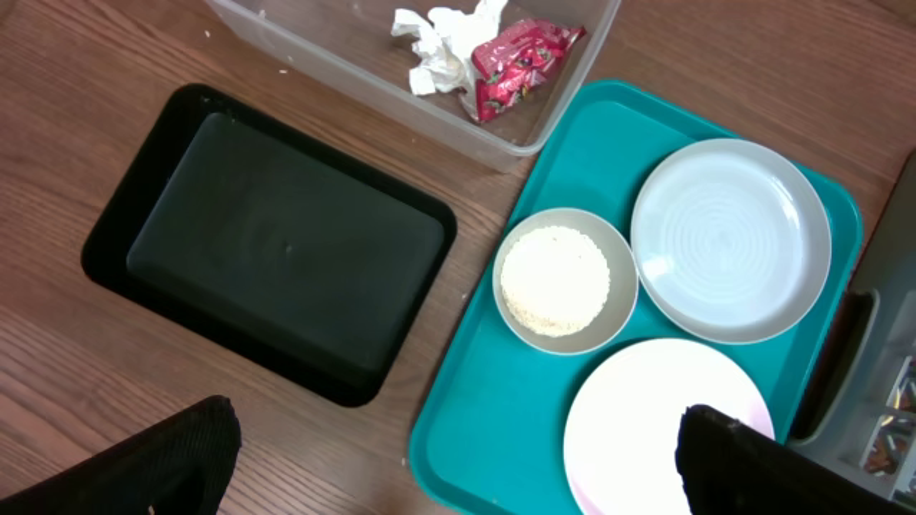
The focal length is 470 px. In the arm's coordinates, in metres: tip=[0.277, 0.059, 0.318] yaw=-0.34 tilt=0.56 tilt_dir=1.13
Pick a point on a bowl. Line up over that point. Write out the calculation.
Bowl: pixel (567, 216)
Where the gripper would land: (435, 331)
Gap right in the picture ≈ 0.110 m
Gap up in the picture ≈ 0.099 m
Picture right, in the arm's axes = (cos(yaw), sin(yaw)) = (cos(-0.34), sin(-0.34)) = (0.943, -0.333)
Picture up, in the arm's axes = (-sin(yaw), cos(yaw)) = (0.333, 0.943)
Move = gap right * picture right + gap up * picture up = 0.110 * (0.943, -0.333) + 0.099 * (0.333, 0.943) = (0.137, 0.057) m
Target = tip + move = (0.277, 0.059) + (0.137, 0.057) = (0.414, 0.116) m
Length of the move = sqrt(0.137^2 + 0.057^2) = 0.148 m
Lined up to begin with (within 0.02 m)? 0.148 >= 0.02, so no
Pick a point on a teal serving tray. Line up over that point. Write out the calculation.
Teal serving tray: pixel (488, 431)
Where the gripper would land: (435, 331)
Gap right in the picture ≈ 0.048 m
Gap up in the picture ≈ -0.087 m
Picture right, in the arm's axes = (cos(yaw), sin(yaw)) = (cos(-0.34), sin(-0.34)) = (0.943, -0.333)
Picture up, in the arm's axes = (-sin(yaw), cos(yaw)) = (0.333, 0.943)
Move = gap right * picture right + gap up * picture up = 0.048 * (0.943, -0.333) + (-0.087) * (0.333, 0.943) = (0.016, -0.098) m
Target = tip + move = (0.277, 0.059) + (0.016, -0.098) = (0.293, -0.039) m
Length of the move = sqrt(0.016^2 + (-0.098)^2) = 0.099 m
Lined up to begin with (within 0.02 m)? 0.099 >= 0.02, so no
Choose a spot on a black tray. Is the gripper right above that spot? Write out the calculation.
Black tray: pixel (262, 238)
Where the gripper would land: (435, 331)
Gap right in the picture ≈ -0.157 m
Gap up in the picture ≈ 0.082 m
Picture right, in the arm's axes = (cos(yaw), sin(yaw)) = (cos(-0.34), sin(-0.34)) = (0.943, -0.333)
Picture up, in the arm's axes = (-sin(yaw), cos(yaw)) = (0.333, 0.943)
Move = gap right * picture right + gap up * picture up = -0.157 * (0.943, -0.333) + 0.082 * (0.333, 0.943) = (-0.121, 0.130) m
Target = tip + move = (0.277, 0.059) + (-0.121, 0.130) = (0.156, 0.189) m
Length of the move = sqrt((-0.121)^2 + 0.130^2) = 0.178 m
Lined up (within 0.02 m)? 0.178 >= 0.02, so no
